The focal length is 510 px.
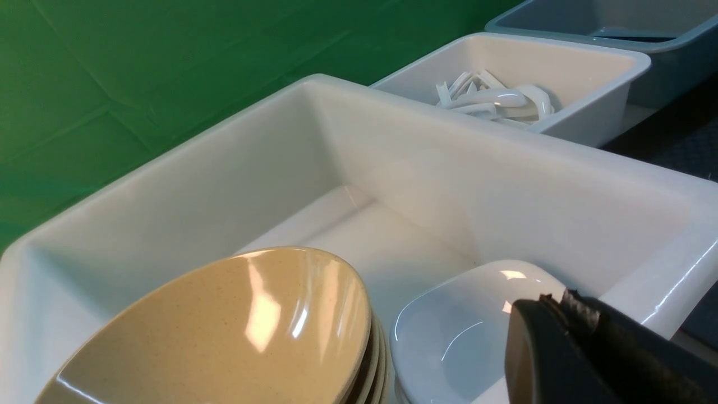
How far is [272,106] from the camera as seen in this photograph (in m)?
0.610

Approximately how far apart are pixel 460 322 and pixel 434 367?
0.042m

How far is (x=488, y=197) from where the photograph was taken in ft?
1.327

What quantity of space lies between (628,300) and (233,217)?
19.61 inches

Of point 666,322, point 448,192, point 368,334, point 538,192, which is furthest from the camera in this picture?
point 448,192

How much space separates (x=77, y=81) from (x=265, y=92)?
211 mm

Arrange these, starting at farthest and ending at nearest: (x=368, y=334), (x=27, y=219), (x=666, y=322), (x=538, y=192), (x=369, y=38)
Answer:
(x=369, y=38), (x=27, y=219), (x=538, y=192), (x=368, y=334), (x=666, y=322)

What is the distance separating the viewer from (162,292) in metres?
0.401

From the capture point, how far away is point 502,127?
381mm

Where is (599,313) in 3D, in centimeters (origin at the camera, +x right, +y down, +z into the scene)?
(4.9, 2.2, 10.4)

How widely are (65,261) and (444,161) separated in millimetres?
426

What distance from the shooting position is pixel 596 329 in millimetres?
100

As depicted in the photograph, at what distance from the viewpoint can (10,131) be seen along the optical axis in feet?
1.773

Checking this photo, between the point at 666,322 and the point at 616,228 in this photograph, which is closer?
the point at 666,322

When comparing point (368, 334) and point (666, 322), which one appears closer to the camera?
point (666, 322)

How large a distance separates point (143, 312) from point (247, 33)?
37.3cm

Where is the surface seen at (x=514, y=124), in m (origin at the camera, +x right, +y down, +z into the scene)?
(0.183, -0.101, 0.608)

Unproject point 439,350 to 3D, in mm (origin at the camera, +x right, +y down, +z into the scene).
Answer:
(57, 104, 369)

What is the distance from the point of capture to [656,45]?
520mm

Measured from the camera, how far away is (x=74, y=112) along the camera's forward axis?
56.2 cm

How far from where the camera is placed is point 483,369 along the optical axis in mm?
359

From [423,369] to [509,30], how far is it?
51.5 cm

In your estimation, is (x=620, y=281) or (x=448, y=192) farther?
(x=448, y=192)
